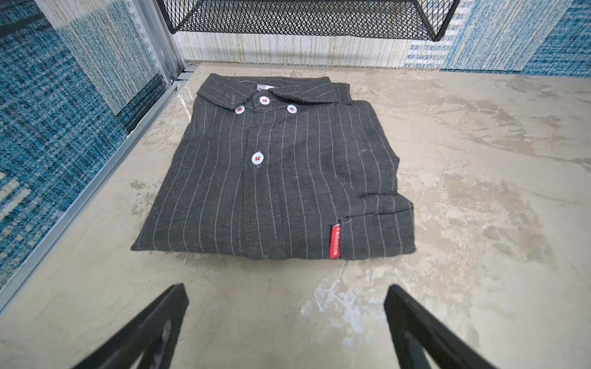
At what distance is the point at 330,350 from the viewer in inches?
5.40

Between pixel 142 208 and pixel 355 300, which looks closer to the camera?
pixel 355 300

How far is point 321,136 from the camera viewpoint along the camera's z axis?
200 millimetres

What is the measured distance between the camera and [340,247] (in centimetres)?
15.8

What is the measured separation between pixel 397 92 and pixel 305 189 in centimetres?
25.1

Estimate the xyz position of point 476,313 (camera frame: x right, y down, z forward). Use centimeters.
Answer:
(13.6, 9.0, 14.6)

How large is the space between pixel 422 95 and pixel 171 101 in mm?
379

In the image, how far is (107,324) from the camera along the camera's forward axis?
15.0cm

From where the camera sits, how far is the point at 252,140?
20.2 centimetres

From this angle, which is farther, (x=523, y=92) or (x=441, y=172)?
(x=523, y=92)

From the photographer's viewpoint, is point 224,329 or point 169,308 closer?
point 169,308

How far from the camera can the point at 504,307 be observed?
0.148 metres

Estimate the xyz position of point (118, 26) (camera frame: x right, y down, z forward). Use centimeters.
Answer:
(-25.3, -21.9, 31.7)

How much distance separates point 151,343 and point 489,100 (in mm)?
437

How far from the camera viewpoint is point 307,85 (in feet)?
0.867

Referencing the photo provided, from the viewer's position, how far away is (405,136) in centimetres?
25.7

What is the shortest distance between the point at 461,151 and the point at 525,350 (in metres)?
0.177

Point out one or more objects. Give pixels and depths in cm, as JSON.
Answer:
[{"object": "charcoal pinstriped long sleeve shirt", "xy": [278, 178], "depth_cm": 17.4}]
